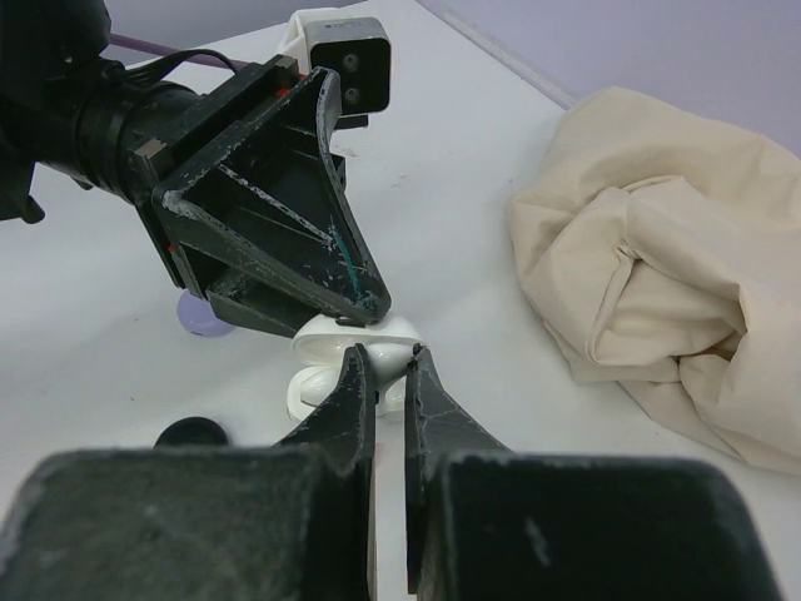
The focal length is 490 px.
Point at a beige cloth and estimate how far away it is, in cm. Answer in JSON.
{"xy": [657, 224], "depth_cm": 34.6}
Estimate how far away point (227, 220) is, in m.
0.168
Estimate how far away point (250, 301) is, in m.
0.191
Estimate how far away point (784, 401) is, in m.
0.285
